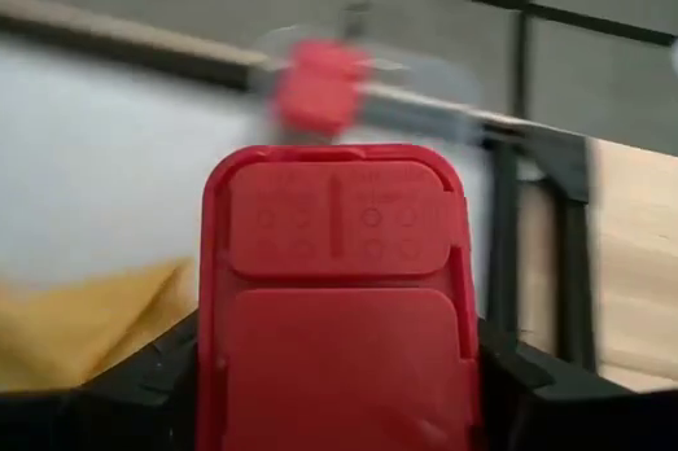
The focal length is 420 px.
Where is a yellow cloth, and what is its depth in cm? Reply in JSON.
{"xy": [25, 341], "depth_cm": 25.1}
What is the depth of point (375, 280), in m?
0.076
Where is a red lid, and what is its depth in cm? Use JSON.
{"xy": [339, 384], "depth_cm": 7.1}
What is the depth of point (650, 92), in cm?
150.3
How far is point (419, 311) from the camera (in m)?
0.072
